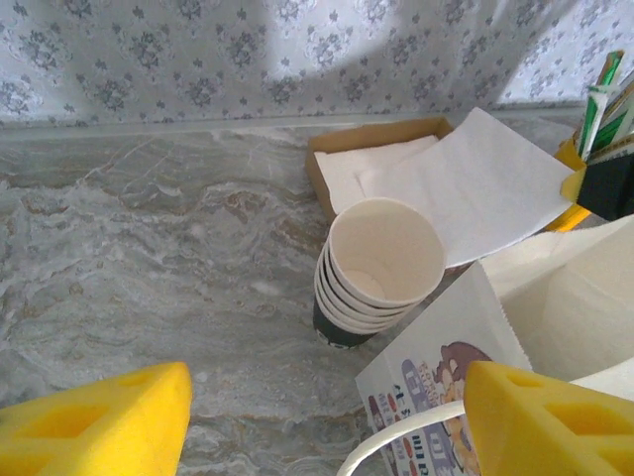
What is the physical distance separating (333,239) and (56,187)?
381mm

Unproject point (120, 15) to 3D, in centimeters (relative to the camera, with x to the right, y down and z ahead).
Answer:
(-22.8, -25.3, 43.5)

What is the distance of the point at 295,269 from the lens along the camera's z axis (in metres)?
0.46

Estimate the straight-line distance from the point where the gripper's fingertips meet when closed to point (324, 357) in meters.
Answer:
0.33

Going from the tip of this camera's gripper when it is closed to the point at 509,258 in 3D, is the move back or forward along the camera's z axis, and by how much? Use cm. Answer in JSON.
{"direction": "forward", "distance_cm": 9.8}

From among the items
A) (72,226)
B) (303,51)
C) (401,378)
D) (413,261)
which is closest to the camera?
(401,378)

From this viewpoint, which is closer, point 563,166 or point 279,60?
point 563,166

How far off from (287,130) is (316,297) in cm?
32.1

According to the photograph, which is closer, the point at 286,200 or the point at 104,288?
the point at 104,288

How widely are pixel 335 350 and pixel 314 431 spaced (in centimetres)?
8.3

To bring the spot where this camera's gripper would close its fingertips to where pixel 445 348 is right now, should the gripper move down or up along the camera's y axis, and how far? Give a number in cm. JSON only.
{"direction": "down", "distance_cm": 2.6}

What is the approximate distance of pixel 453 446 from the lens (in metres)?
0.23

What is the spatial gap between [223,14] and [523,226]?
0.42 m

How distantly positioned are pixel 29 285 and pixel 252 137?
325 mm

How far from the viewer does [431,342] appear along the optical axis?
9.15 inches

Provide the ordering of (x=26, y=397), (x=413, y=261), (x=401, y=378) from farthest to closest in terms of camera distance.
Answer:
1. (x=26, y=397)
2. (x=413, y=261)
3. (x=401, y=378)

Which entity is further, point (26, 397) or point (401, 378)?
point (26, 397)

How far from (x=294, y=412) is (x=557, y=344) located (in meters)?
0.24

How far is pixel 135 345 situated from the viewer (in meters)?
0.39

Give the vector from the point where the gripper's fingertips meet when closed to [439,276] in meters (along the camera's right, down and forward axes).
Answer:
(0.081, -0.009, 0.181)

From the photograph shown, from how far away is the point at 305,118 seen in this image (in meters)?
0.61

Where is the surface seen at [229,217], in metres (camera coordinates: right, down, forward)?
(-0.115, -0.026, 0.485)

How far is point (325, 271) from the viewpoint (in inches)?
11.97

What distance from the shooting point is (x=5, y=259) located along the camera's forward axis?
0.42 m

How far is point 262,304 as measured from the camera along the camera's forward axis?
434 millimetres

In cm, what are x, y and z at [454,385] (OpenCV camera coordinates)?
(7.3, 8.1, 21.3)

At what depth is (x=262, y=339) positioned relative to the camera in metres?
0.41
